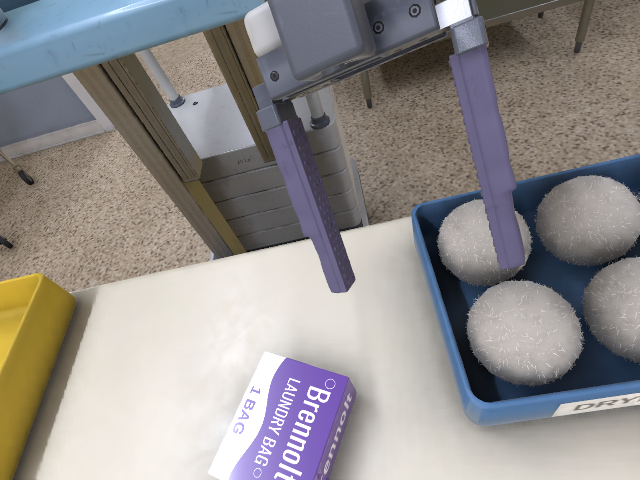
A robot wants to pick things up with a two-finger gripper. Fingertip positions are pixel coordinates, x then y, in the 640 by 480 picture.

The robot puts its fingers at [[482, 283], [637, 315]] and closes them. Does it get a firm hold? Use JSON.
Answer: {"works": false, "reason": "slips"}

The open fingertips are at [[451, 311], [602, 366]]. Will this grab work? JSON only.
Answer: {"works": true}

